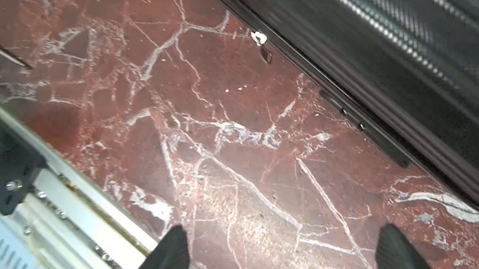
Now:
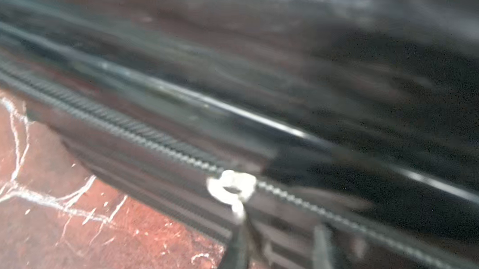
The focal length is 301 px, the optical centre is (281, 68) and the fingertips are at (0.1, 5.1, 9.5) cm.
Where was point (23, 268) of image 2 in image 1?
[213, 60]
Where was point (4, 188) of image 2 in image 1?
[182, 25]
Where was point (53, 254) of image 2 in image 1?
[225, 53]
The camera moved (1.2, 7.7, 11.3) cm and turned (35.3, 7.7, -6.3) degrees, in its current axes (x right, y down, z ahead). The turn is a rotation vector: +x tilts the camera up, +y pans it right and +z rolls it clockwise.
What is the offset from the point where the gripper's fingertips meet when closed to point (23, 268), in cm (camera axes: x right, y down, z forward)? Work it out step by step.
Same point in image 1: (213, 60)
Lens distortion: small
With the camera's turn undone = (213, 60) rotated by (-35.3, -7.7, 6.3) degrees = (139, 261)
Disparity in x = 139 - 23 = 116 px
Pixels from centre = 139 - 281 = -142 px
Depth = (focal length · move right - pixels from centre · move ahead) / disparity = (301 · 1.2 - (-142) · 11.3) / 116 = (361.2 - (-1604.6)) / 116 = 1965.8 / 116 = 16.9 cm
Right of the camera ≈ -14.5 cm
Down from the camera ≈ 10.5 cm
Offset = (right, down, depth) - fingertips = (-14.5, 10.5, 16.9) - (0.1, 5.1, 9.5) = (-14.6, 5.4, 7.4) cm
Between the fingers? no
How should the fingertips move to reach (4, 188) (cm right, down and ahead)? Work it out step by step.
Same point in image 1: (182, 25)
Lens distortion: small
With the camera's turn undone = (182, 25) rotated by (-35.3, -7.7, 6.3) degrees = (115, 210)
Disparity in x = 115 - 4 = 111 px
Pixels from centre = 115 - 281 = -166 px
Depth = (focal length · move right - pixels from centre · move ahead) / disparity = (301 · 1.2 - (-166) · 11.3) / 111 = (361.2 - (-1875.8)) / 111 = 2237 / 111 = 20.2 cm
Right of the camera ≈ -18.7 cm
Down from the camera ≈ 7.6 cm
Offset = (right, down, depth) - fingertips = (-18.7, 7.6, 20.2) - (0.1, 5.1, 9.5) = (-18.8, 2.5, 10.7) cm
Between the fingers? no
